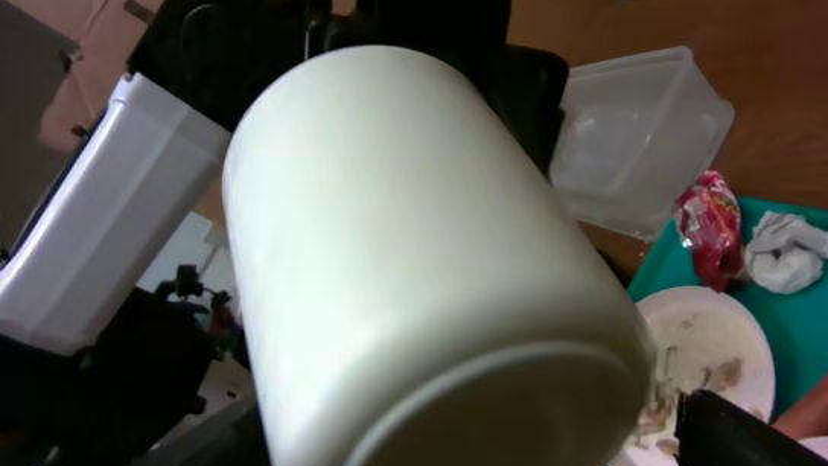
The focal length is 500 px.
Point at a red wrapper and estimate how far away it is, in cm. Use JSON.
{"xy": [708, 210], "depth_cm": 49.1}
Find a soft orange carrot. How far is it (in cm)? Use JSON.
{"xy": [813, 418], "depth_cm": 33.2}
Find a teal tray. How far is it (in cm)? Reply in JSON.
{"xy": [813, 320], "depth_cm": 38.6}
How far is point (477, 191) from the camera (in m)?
0.073
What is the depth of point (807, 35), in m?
0.542
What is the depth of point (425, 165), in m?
0.075
